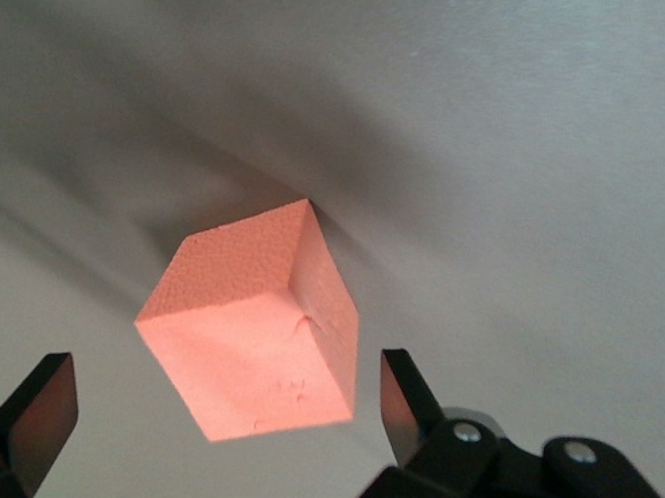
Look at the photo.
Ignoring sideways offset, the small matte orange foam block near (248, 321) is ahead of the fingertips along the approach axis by 0.3 inches.
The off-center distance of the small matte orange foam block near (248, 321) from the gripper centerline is 0.2 inches right.
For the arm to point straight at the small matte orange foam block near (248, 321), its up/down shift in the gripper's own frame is 0.6 inches up.
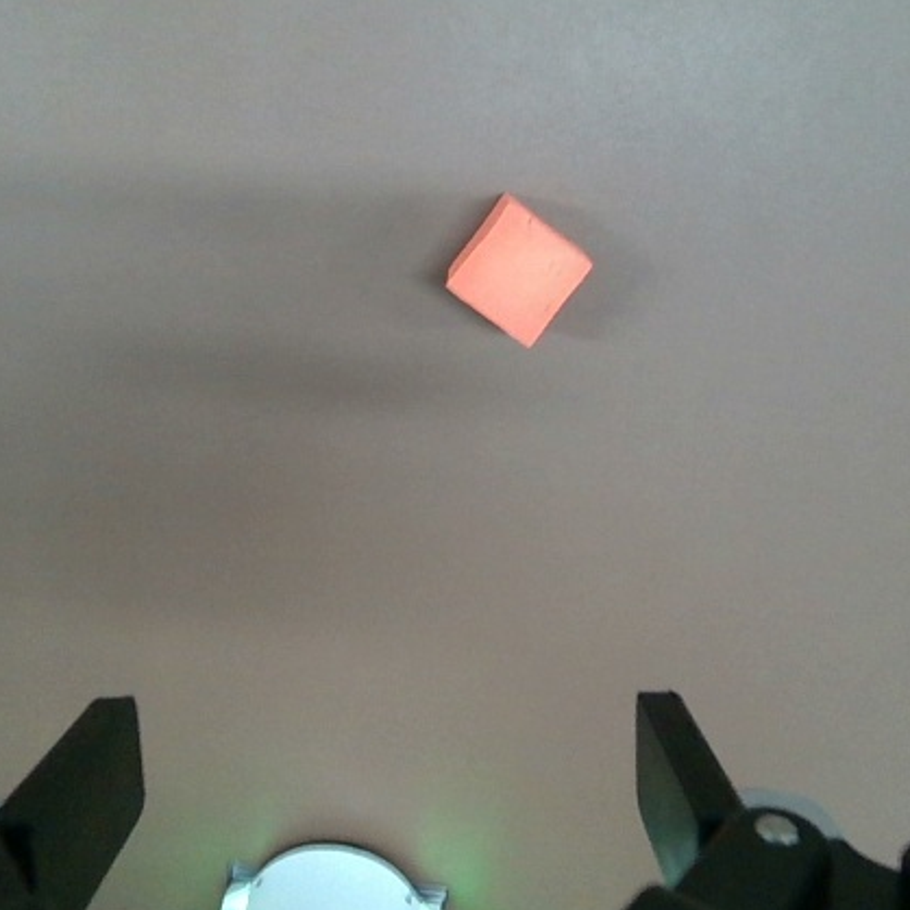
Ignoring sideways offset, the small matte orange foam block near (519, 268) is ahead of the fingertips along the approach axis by 13.4 inches.
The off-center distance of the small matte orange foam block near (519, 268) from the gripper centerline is 2.2 inches right.
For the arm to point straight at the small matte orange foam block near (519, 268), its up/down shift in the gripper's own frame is 3.9 inches up.
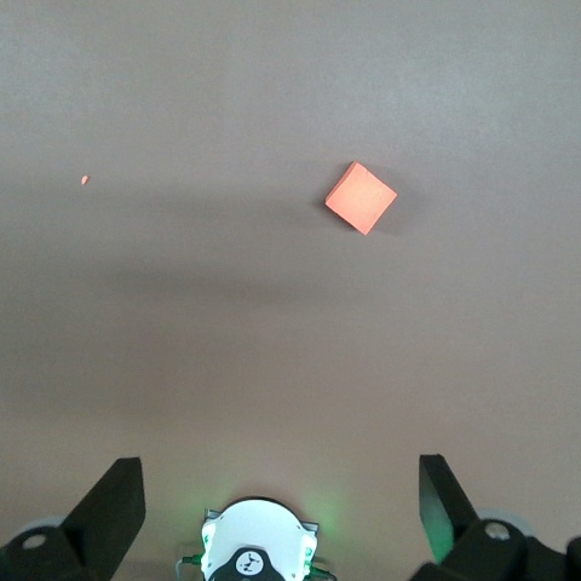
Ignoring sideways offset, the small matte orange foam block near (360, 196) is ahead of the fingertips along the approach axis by 16.7 inches.
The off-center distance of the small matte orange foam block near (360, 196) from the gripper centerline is 2.8 inches right.
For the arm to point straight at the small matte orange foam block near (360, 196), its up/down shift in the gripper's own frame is 5.0 inches up.
